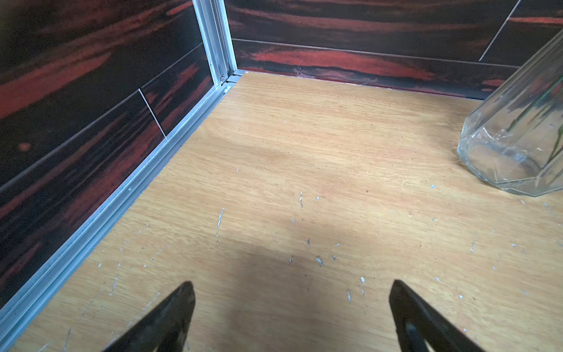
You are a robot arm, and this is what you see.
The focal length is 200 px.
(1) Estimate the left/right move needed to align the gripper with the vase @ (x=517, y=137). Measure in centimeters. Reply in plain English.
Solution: Probably 21.3 cm right.
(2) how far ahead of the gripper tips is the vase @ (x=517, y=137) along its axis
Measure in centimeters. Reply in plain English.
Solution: Approx. 11.6 cm.
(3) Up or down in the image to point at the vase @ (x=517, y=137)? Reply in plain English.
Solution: Up.
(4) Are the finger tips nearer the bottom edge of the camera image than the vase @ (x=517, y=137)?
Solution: Yes.
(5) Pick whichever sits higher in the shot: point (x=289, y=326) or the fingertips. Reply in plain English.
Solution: In the shot, the fingertips appear higher than point (x=289, y=326).
